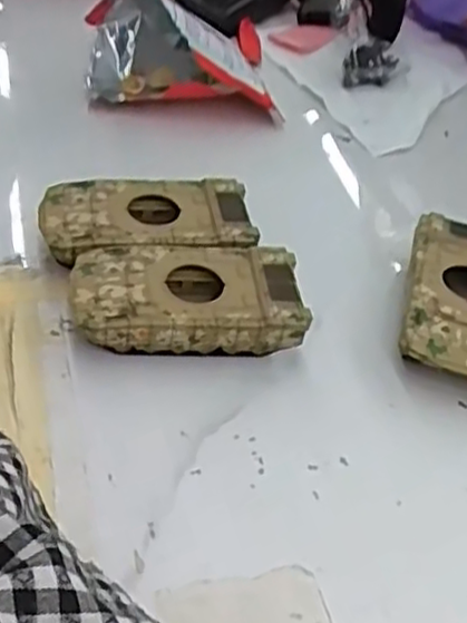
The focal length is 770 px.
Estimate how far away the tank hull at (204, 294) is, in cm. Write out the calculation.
Opposite edges: (68, 298), (303, 301)
Physical size: about 10.2 cm
Size in the image = sqrt((303 - 68)^2 + (301 - 298)^2) = 235 px
Distance from the camera = focal length * physical size / size in the image = 770 * 10.2 / 235 = 33.4 cm
